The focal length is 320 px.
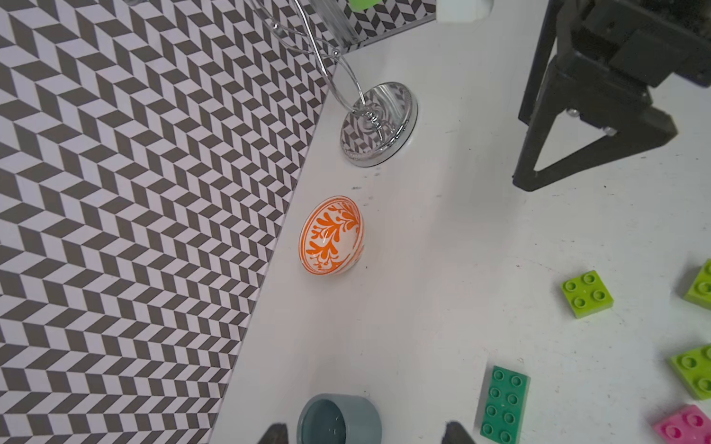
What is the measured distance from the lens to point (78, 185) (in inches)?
16.20

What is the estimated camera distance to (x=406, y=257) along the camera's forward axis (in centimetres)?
42.9

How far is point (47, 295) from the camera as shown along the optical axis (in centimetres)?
38.7

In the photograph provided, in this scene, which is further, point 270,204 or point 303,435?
point 270,204

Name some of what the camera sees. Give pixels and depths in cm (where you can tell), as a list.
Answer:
- dark green brick [504,407]: 29.5 cm
- grey-blue cup [339,435]

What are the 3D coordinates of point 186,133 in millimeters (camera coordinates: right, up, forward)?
(-271, 130, 516)

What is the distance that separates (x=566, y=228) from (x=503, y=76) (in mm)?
217

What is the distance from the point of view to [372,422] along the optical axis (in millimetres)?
348

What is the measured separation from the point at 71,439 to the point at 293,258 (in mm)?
388

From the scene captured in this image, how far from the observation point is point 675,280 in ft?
0.904

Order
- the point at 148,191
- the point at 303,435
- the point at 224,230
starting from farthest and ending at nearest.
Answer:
the point at 224,230
the point at 148,191
the point at 303,435

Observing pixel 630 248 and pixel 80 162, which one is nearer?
pixel 630 248

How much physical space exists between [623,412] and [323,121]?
59.4 centimetres

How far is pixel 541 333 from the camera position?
0.314 metres

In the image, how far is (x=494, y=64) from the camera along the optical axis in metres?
0.463

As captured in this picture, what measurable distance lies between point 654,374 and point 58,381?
661 millimetres

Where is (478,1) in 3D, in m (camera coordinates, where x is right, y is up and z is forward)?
(0.066, 0.111, 0.184)

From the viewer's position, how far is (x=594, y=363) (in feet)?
0.929
